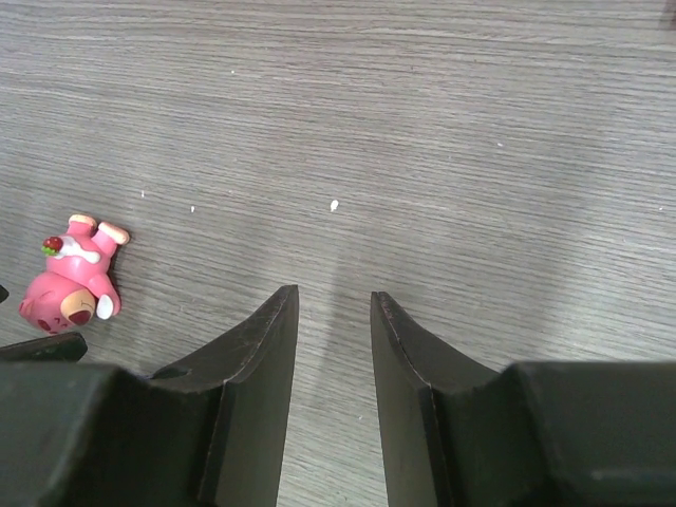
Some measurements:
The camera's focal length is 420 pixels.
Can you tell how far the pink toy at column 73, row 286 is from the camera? 21.3 centimeters
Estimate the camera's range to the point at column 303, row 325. 20.5 centimeters
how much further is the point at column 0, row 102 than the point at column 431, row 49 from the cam 7.0 centimeters
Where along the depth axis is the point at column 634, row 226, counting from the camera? 17.1 centimeters
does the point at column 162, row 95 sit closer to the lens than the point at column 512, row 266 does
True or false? false
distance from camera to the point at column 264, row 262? 21.3 centimeters
